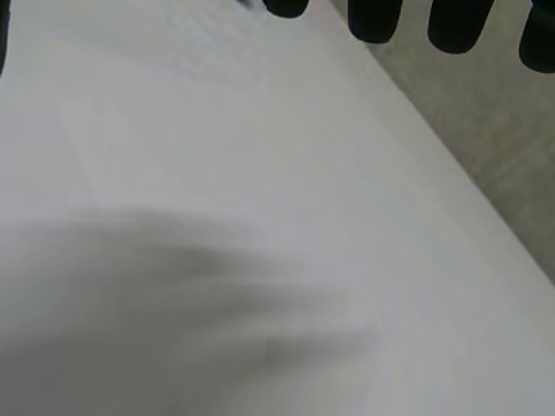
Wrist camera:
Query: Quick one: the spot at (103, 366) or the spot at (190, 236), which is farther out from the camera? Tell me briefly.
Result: The spot at (190, 236).
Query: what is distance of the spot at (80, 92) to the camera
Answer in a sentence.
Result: It's 27.2 cm away.
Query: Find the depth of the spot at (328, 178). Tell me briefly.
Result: Close to 38.9 cm.
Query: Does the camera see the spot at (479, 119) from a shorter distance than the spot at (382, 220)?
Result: Nope.
